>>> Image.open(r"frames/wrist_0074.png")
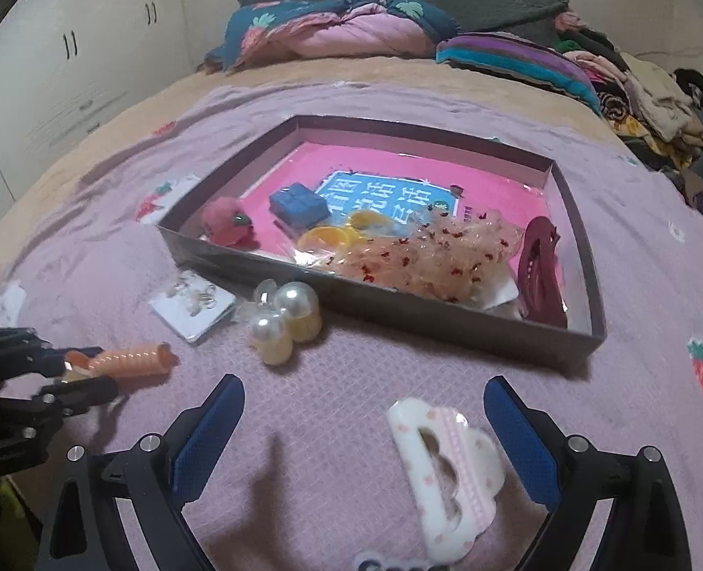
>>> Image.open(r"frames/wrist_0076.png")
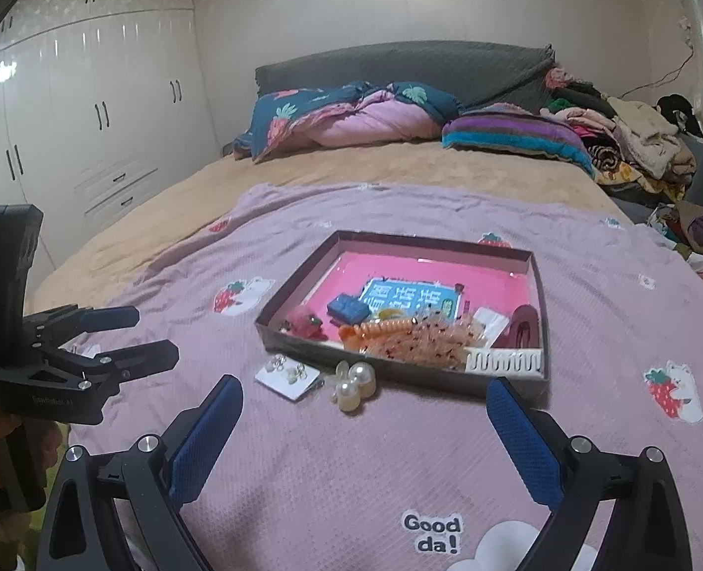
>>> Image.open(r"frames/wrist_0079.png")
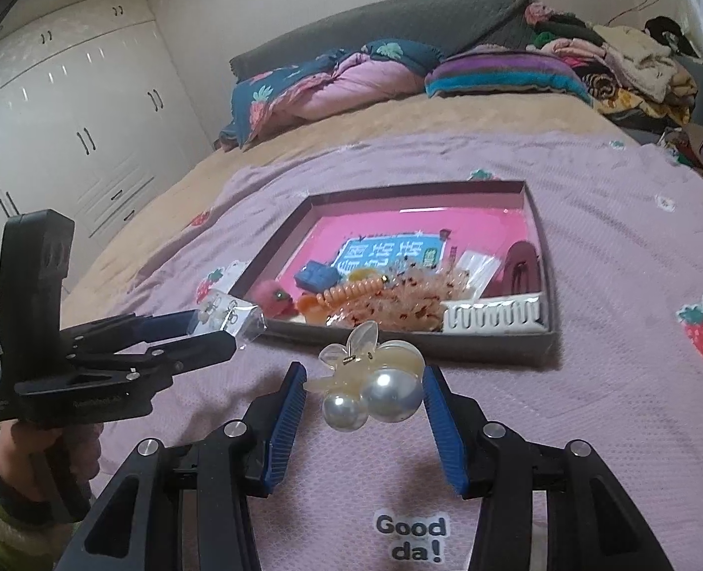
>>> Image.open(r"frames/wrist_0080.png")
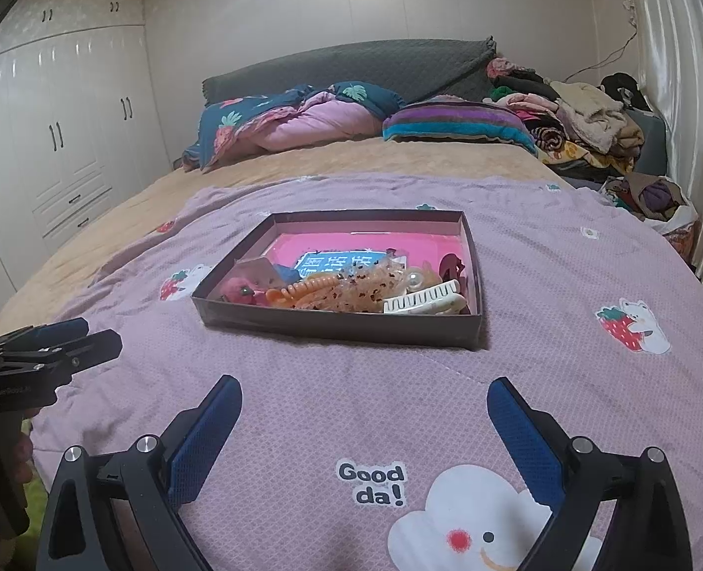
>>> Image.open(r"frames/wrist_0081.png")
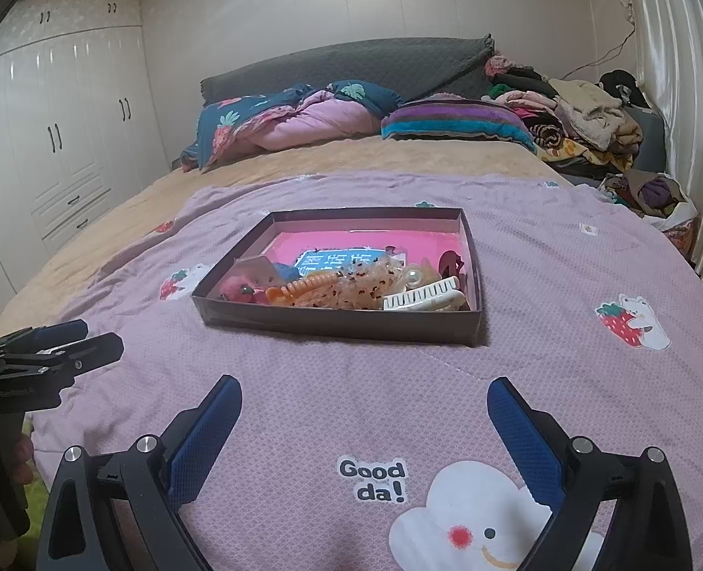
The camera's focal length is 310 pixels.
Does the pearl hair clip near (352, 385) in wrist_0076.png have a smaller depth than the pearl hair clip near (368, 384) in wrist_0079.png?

nope

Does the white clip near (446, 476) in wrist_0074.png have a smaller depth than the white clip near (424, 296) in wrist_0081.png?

yep

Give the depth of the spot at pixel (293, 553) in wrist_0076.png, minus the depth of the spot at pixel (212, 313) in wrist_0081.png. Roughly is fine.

-16 cm

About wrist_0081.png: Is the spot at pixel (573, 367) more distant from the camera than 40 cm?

nope

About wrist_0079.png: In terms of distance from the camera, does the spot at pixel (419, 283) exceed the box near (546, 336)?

yep

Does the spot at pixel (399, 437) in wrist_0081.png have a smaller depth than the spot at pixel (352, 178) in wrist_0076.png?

yep

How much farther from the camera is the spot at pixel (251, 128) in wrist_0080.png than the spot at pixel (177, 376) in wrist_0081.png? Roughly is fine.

93 cm

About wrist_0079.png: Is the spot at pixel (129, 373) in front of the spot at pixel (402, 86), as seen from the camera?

yep

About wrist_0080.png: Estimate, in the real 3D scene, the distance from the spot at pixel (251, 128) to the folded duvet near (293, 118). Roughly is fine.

20 cm

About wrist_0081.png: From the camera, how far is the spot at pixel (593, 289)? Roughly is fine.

28 cm

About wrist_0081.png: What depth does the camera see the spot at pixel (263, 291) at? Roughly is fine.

33 cm

